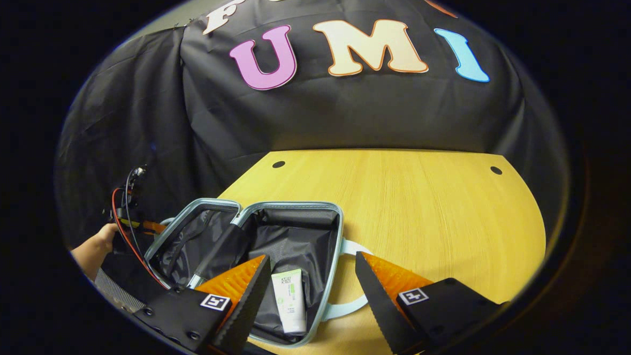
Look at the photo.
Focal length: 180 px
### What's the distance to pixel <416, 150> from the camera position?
roughly 0.605 m

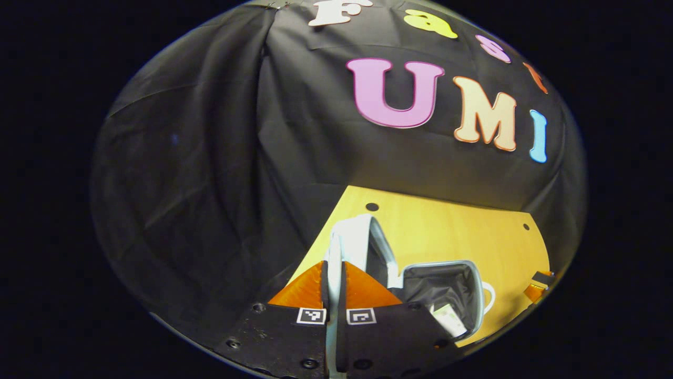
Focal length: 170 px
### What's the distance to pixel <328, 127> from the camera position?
roughly 0.658 m

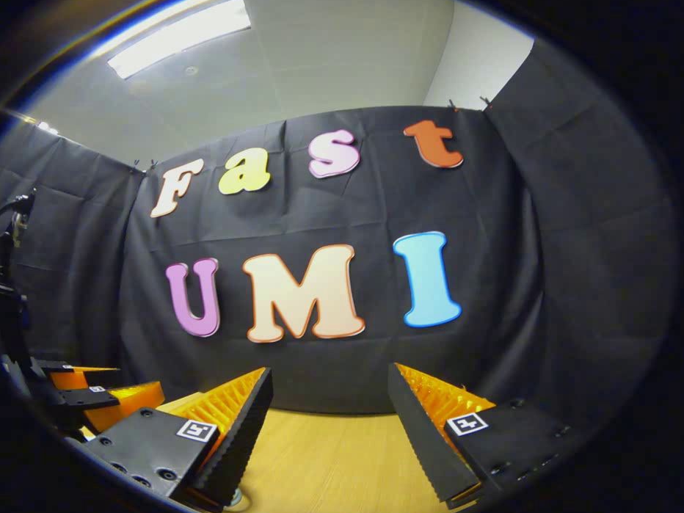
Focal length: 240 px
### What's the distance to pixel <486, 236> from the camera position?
roughly 0.671 m

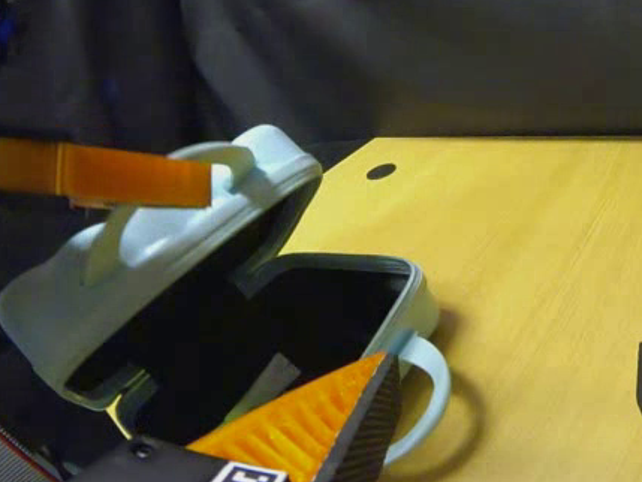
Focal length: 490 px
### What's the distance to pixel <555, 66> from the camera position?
roughly 0.596 m

